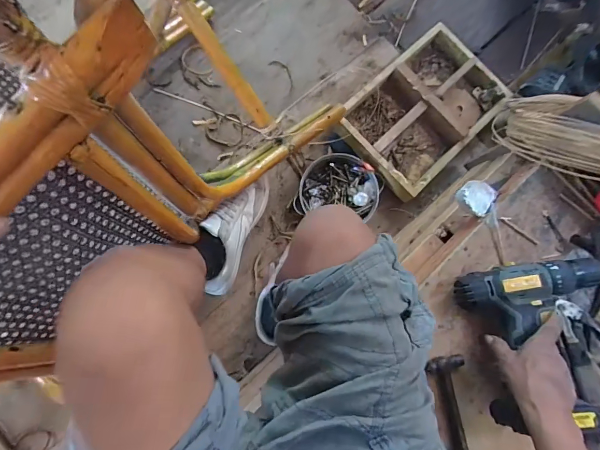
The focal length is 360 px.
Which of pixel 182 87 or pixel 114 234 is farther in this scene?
pixel 182 87

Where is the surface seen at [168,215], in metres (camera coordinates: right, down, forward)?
(-0.165, -0.012, 0.449)

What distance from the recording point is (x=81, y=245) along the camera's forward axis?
14.94 inches

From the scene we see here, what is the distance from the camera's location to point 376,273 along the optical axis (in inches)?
14.28

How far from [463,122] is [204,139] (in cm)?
60.8

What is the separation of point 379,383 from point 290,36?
82.1cm

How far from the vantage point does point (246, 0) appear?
0.86 meters

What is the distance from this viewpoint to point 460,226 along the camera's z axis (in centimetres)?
60.9

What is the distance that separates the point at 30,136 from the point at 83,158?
0.04m

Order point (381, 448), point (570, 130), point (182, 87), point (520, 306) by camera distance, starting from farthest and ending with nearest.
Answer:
point (182, 87) > point (570, 130) > point (520, 306) > point (381, 448)

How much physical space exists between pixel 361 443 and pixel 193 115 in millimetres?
729

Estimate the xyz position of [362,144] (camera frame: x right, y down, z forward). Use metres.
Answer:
(0.137, -0.175, 0.779)

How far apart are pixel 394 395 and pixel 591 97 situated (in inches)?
19.49

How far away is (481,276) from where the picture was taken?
49.6 centimetres

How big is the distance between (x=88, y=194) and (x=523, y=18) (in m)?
1.13

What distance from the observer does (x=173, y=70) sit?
0.83 meters

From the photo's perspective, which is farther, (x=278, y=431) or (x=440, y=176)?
(x=440, y=176)

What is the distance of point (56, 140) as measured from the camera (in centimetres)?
26.6

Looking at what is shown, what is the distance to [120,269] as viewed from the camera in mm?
278

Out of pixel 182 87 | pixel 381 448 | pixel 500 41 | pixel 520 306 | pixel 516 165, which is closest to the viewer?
pixel 381 448

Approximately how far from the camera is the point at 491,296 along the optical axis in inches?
18.97

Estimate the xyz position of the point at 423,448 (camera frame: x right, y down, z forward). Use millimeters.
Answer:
(121, 220, 354)

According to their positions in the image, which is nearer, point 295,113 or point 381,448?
point 381,448
